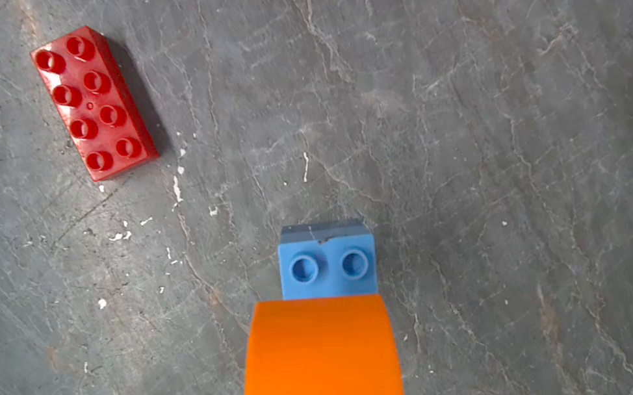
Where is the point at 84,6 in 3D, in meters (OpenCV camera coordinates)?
(-0.120, -0.089, 0.244)

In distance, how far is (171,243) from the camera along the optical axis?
0.254m

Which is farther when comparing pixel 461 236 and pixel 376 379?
pixel 461 236

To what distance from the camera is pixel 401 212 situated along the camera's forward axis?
0.842ft

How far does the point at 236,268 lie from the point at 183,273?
0.102ft

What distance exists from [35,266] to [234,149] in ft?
0.429

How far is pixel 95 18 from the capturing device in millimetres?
244

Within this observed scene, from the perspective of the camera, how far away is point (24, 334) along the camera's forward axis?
0.256m

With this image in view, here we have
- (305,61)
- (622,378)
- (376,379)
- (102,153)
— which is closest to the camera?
(376,379)

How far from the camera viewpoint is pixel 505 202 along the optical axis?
258 millimetres

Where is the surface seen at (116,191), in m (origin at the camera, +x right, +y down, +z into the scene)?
(-0.112, -0.002, 0.251)

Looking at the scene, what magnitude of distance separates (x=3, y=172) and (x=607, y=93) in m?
0.341

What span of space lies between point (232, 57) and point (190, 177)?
65 mm

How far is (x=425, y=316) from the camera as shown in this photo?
26.2cm

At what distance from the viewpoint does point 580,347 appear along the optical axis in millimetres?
266

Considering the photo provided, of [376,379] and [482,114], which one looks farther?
[482,114]

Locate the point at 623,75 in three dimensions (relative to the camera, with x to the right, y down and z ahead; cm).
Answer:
(17.5, -6.3, 25.4)

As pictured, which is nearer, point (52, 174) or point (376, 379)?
point (376, 379)

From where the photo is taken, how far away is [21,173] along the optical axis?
24.9 cm

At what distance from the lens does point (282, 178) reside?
25.3 cm

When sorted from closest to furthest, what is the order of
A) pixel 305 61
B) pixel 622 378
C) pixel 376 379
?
pixel 376 379 → pixel 305 61 → pixel 622 378

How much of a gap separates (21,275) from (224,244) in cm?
11.7

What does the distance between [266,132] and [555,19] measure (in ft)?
0.557
